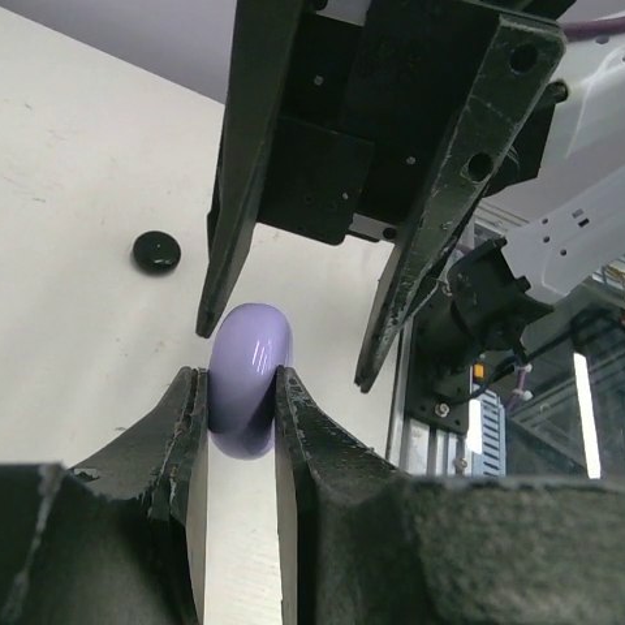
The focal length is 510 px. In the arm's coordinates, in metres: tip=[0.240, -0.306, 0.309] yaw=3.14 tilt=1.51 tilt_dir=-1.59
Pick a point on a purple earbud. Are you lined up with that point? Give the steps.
Purple earbud: pixel (253, 339)
Where the gripper would land if lowered vertically: (244, 379)
Gap right in the picture ≈ 0.000 m
Gap up in the picture ≈ 0.008 m
Picture right, in the arm's axes = (cos(yaw), sin(yaw)) = (cos(3.14), sin(3.14)) = (-1.000, 0.002)
Picture up, in the arm's axes = (-sin(yaw), cos(yaw)) = (-0.002, -1.000)
Move = gap right · picture right + gap up · picture up = 0.000 · (-1.000, 0.002) + 0.008 · (-0.002, -1.000) = (0.000, -0.008) m
Goal = tip + move = (0.240, -0.306) + (0.000, -0.008) = (0.240, -0.314) m
Length of the move = √(0.000² + (-0.008)²) = 0.008 m
Lined up (within 0.02 m)? 0.008 < 0.02, so yes
